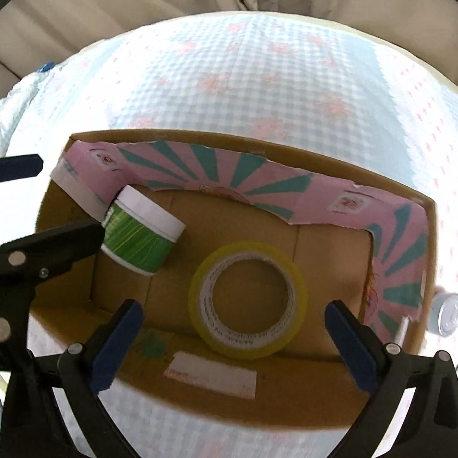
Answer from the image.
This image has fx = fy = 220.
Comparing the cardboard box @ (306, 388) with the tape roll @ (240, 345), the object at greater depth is the tape roll.
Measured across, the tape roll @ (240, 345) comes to 9.2 cm.
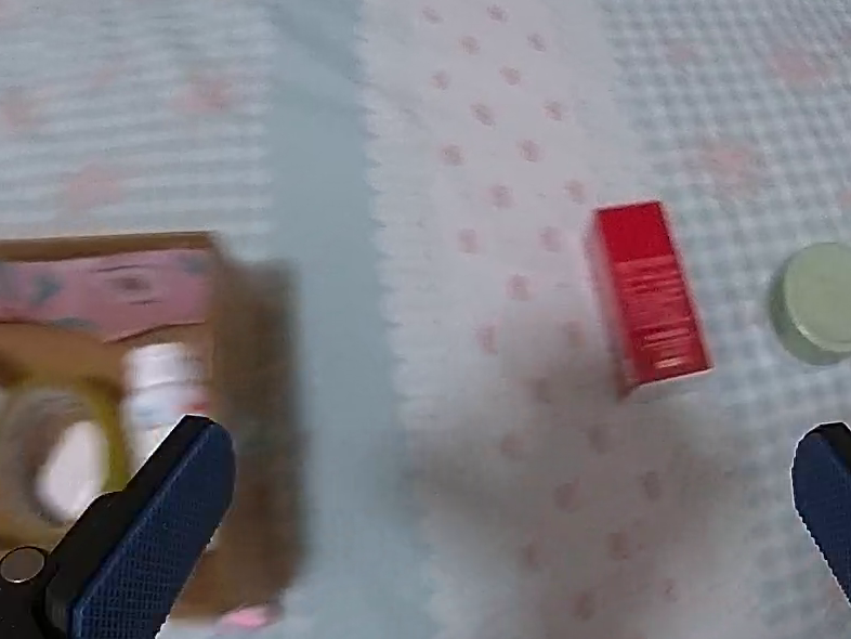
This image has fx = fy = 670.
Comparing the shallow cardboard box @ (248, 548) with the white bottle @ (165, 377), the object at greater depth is the white bottle.
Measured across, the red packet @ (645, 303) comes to 4.8 cm.
